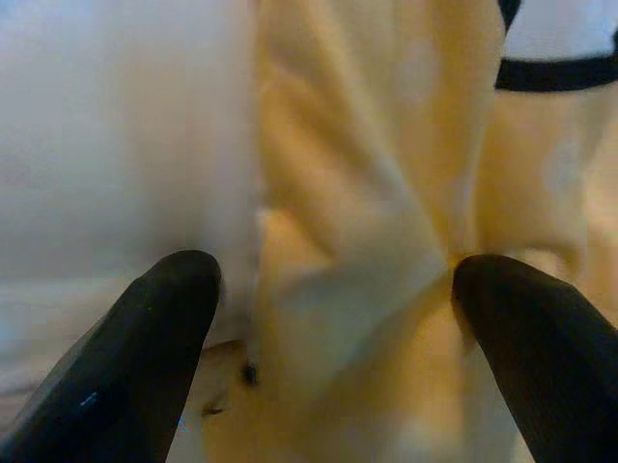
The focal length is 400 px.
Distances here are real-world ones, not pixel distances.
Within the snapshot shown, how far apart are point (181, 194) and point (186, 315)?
0.091ft

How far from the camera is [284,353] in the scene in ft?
0.30

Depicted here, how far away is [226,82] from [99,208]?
40 millimetres

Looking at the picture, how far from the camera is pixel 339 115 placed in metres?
0.07

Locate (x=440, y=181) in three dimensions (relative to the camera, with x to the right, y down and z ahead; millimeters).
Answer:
(28, -12, 87)

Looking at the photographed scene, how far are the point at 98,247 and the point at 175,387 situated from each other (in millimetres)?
38

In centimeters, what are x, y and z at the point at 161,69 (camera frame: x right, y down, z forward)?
(-3.1, -3.4, 7.8)

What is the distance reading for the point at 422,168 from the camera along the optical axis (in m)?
0.08

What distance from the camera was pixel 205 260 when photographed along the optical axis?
8.5cm

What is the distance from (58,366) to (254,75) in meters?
0.06

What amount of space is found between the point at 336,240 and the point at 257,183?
0.070 feet

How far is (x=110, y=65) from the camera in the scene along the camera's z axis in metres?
0.08

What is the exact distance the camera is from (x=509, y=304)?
8.0cm

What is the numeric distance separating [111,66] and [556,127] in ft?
0.32

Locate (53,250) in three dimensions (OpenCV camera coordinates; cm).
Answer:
(-5.9, 0.3, 8.7)

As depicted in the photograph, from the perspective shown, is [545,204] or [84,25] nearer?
[84,25]

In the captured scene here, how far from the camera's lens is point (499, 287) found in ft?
0.27

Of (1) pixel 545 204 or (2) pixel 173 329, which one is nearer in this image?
(2) pixel 173 329

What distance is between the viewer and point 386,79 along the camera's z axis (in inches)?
2.96

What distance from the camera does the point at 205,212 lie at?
8.9 centimetres
